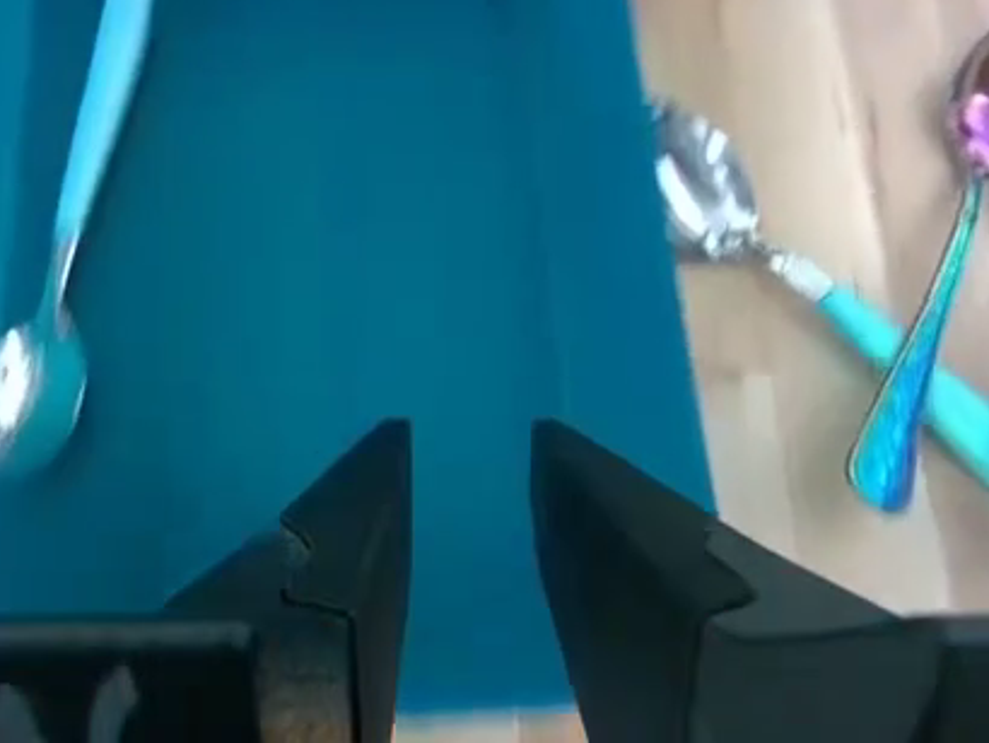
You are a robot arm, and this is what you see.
Input: The teal-handled spoon seen at column 703, row 184, left of the hand or right of it?
Output: The answer is right.
Input: How far are you from the blue tray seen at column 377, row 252? Measure from the fingertips.
Output: 14 cm from the fingertips.
Input: Does the TCP fall short of the teal-handled spoon seen at column 703, row 184 after 8.1 cm along its heading?
Output: Yep.
